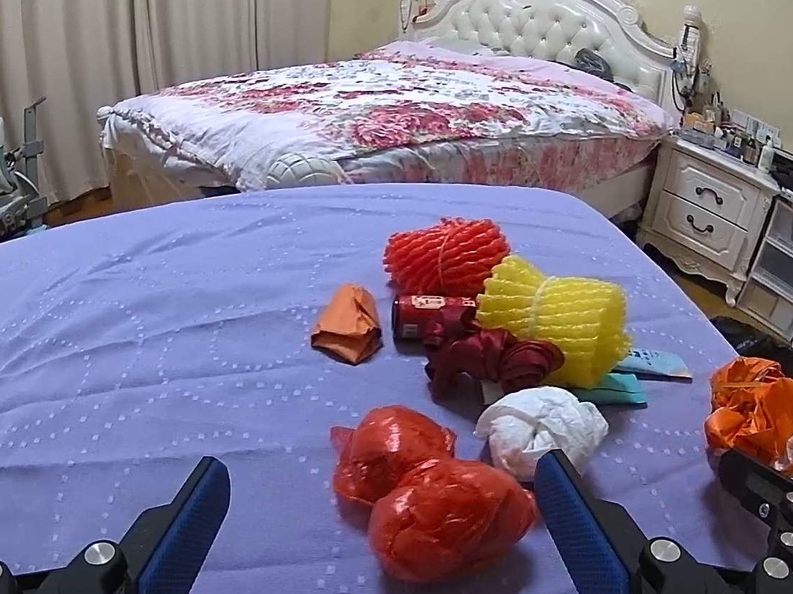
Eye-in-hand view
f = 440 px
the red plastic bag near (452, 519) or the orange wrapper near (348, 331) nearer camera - the red plastic bag
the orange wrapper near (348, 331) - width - 3.6cm
